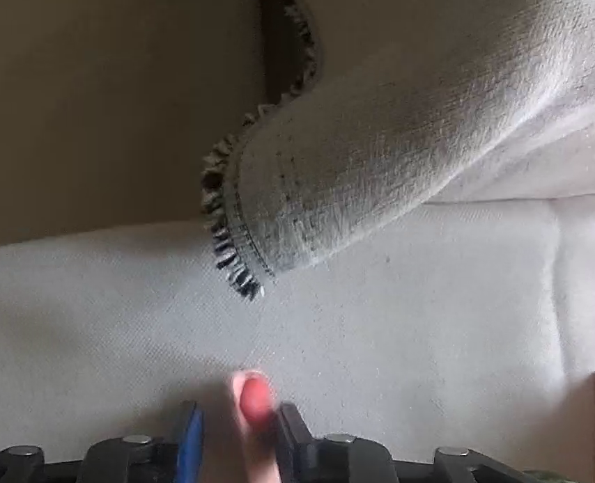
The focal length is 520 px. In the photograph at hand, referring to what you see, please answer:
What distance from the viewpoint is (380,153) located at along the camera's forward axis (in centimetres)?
12.5

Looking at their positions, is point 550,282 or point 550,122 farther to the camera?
point 550,282

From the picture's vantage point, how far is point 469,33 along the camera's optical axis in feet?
0.37

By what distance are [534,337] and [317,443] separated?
0.14 m

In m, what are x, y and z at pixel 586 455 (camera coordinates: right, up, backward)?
(0.132, -0.090, -0.192)

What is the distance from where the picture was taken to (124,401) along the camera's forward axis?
17.1 cm

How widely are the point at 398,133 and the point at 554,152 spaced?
0.06 meters

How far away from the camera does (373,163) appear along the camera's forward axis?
0.415 feet

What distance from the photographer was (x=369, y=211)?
0.441 feet

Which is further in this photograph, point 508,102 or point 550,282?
point 550,282

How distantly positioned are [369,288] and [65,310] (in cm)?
11.3

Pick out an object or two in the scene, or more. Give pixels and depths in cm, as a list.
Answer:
- grey fringed throw (478, 59): 11.2 cm

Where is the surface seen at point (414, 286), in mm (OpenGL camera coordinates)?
(45, -17, -198)

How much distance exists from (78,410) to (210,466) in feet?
0.17

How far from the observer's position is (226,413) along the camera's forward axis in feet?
0.57

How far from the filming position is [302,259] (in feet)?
0.47

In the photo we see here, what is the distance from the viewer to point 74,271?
0.18 meters

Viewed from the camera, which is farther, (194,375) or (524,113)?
(194,375)
